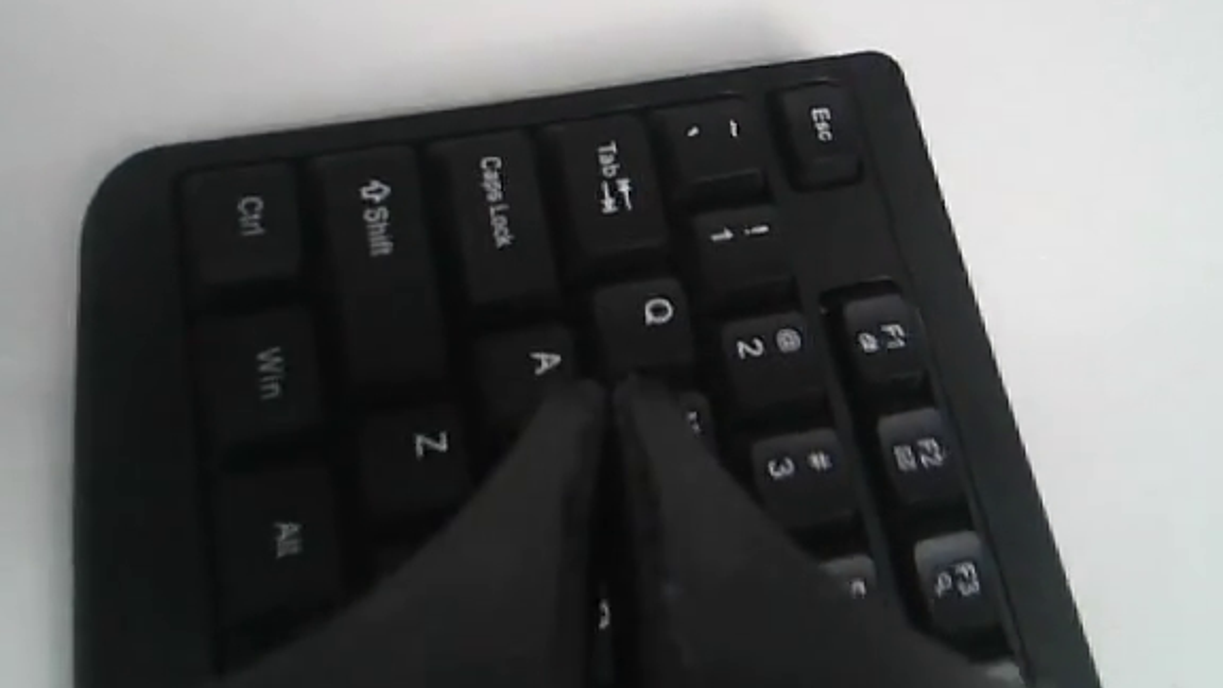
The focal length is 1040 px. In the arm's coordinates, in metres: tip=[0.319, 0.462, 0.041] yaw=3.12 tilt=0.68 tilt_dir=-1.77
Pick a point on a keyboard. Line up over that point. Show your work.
Keyboard: pixel (332, 313)
Where the gripper would land: (547, 523)
Offset right in the picture ≈ -0.036 m
Offset up in the picture ≈ 0.029 m
Picture right, in the arm's axes = (cos(yaw), sin(yaw)) = (cos(3.12), sin(3.12)) = (-1.000, 0.022)
Picture up, in the arm's axes = (-sin(yaw), cos(yaw)) = (-0.022, -1.000)
Move = offset right · picture right + offset up · picture up = -0.036 · (-1.000, 0.022) + 0.029 · (-0.022, -1.000) = (0.035, -0.030) m
Target = tip + move = (0.319, 0.462) + (0.035, -0.030) = (0.354, 0.432) m
Distance to move = √(0.035² + (-0.030)²) = 0.046 m
Already lined up (within 0.02 m)? 0.046 ≥ 0.02, so no
